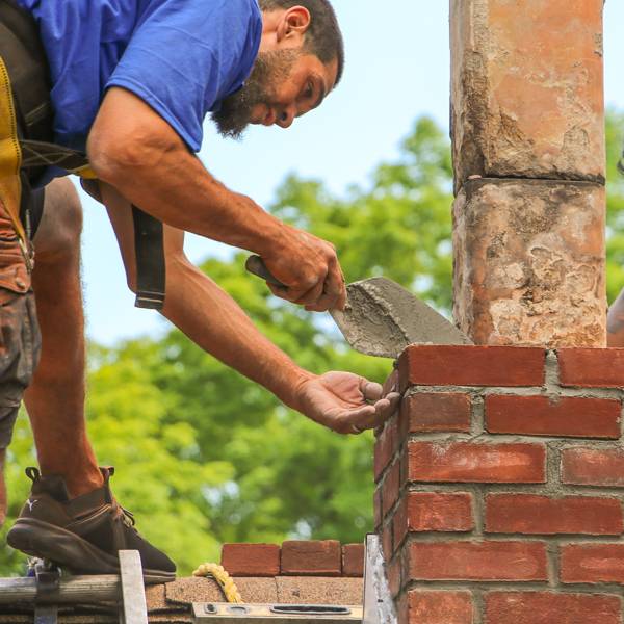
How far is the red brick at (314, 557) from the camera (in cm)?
964.1
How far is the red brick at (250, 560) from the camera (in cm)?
968.0
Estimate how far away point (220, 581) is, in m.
8.891
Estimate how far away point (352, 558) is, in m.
9.562
